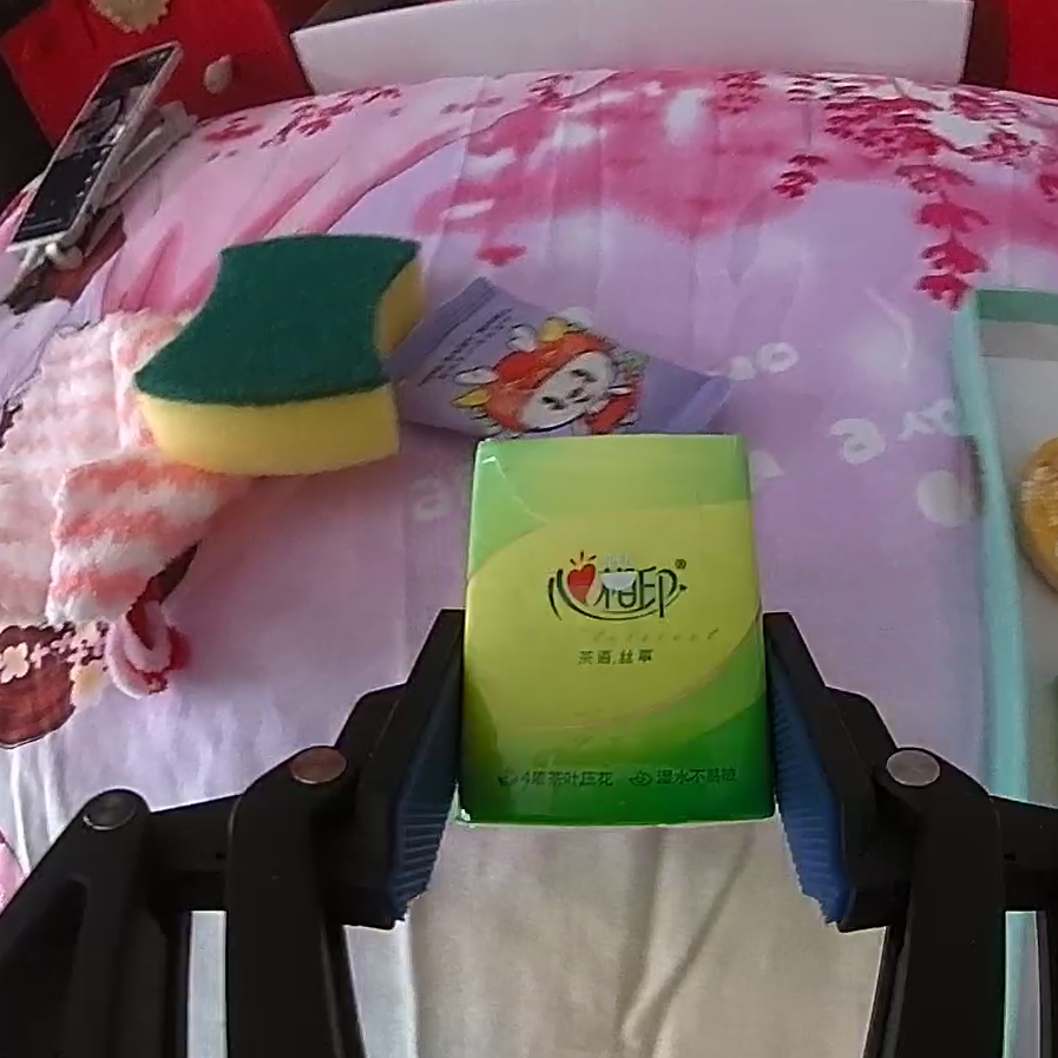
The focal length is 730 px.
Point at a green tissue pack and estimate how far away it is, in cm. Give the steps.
Pixel: (612, 622)
Opposite edges: (466, 630), (762, 630)
Span in the image = 762 - 466 = 296 px
Actual span ≈ 4.4 cm
Depth = focal length × actual span / span in the image = 730 × 4.4 / 296 = 10.9 cm
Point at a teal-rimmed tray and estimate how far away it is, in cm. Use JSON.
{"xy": [990, 551], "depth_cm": 16.7}
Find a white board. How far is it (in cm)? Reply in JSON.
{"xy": [630, 38], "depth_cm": 35.8}
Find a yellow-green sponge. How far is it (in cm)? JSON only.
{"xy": [282, 368], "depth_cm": 17.5}
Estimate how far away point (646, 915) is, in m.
0.14
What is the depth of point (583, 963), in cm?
13.4
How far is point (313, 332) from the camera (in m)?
0.19
